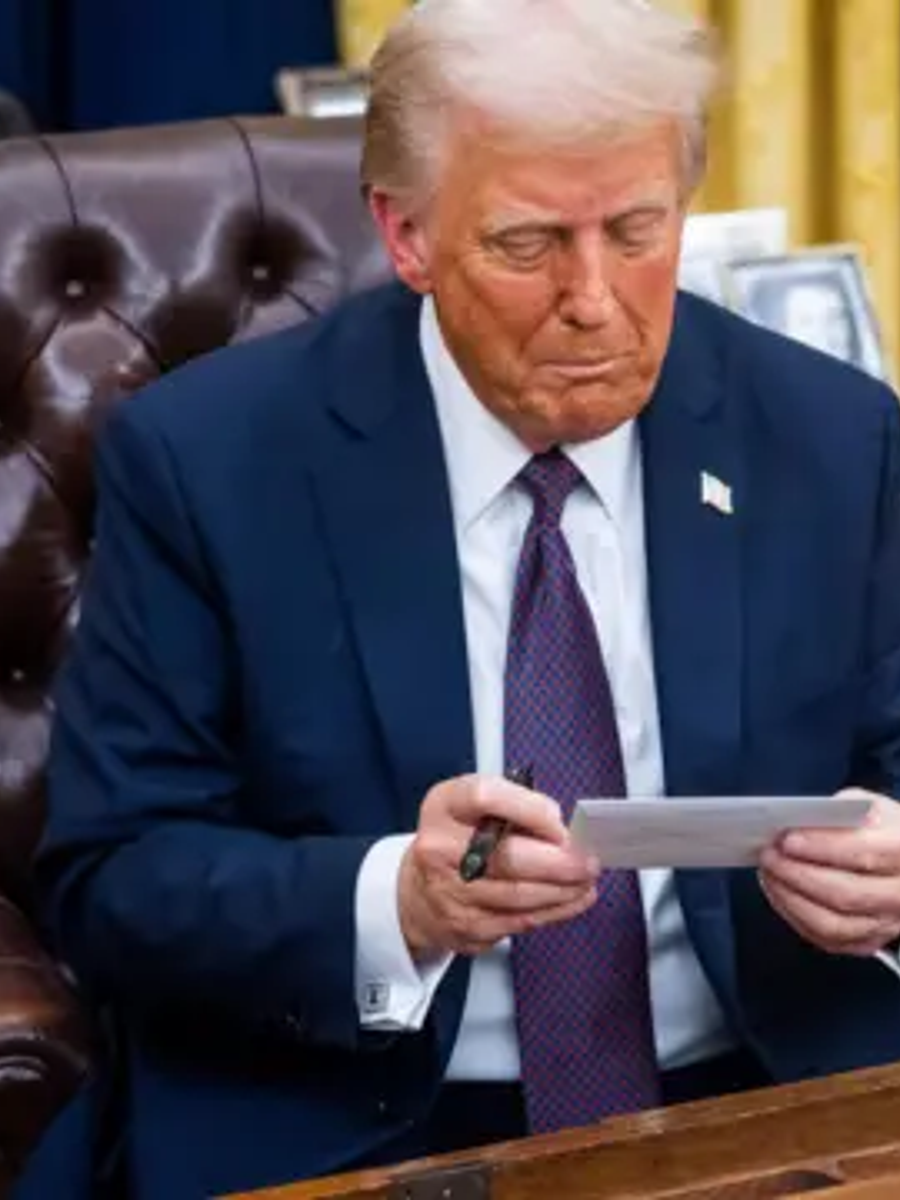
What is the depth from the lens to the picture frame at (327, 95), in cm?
287.1
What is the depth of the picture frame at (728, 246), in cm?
288.5
